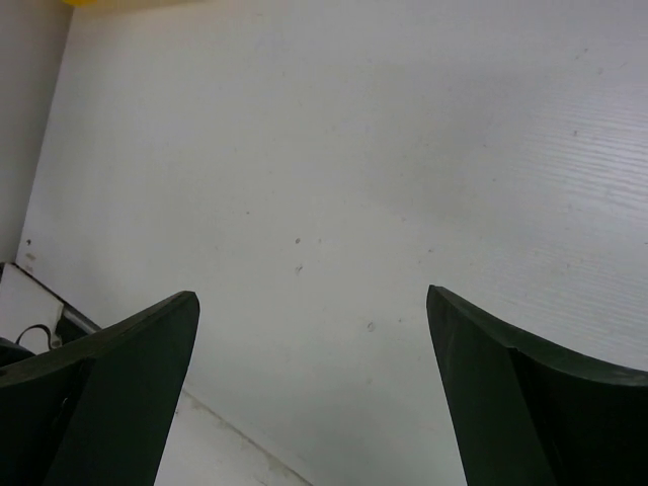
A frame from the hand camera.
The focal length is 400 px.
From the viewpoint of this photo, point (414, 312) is 32.6 centimetres away.
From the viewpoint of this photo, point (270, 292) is 39.8 centimetres away.
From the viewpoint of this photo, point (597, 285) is 26.6 centimetres away.
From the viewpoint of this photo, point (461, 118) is 31.6 centimetres away.
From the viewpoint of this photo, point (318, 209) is 37.6 centimetres away.
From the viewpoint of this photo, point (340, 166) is 36.7 centimetres away.
